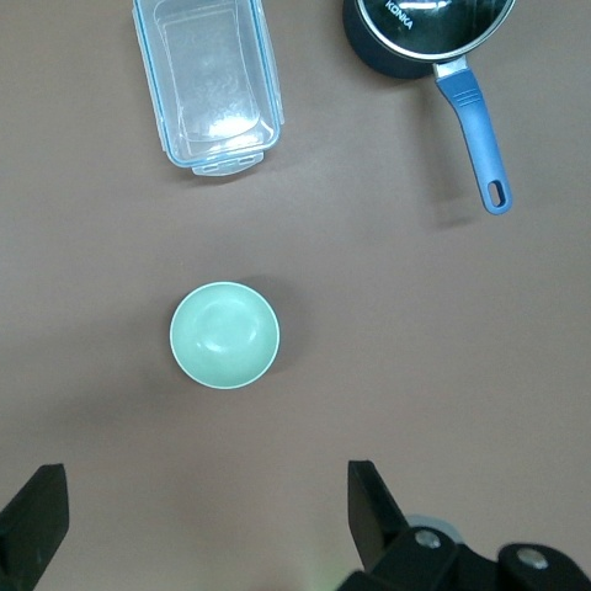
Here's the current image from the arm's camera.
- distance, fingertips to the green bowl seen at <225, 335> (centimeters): 44.6
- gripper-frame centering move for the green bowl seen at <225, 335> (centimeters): 0.2 left, 4.0 down
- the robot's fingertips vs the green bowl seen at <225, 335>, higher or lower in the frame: lower
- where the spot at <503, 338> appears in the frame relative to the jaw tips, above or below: above
